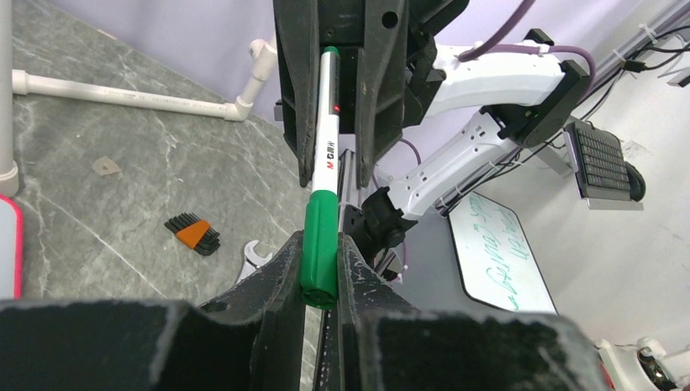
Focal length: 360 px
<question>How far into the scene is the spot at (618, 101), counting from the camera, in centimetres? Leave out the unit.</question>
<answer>96.5</answer>
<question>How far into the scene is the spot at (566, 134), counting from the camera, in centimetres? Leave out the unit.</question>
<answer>70.5</answer>
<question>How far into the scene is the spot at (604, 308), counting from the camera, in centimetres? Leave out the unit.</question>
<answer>162.7</answer>
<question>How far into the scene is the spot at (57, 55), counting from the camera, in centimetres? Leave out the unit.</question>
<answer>59.5</answer>
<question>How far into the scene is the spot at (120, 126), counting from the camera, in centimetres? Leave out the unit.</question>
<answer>57.7</answer>
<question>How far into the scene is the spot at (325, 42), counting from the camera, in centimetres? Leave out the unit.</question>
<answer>19.3</answer>
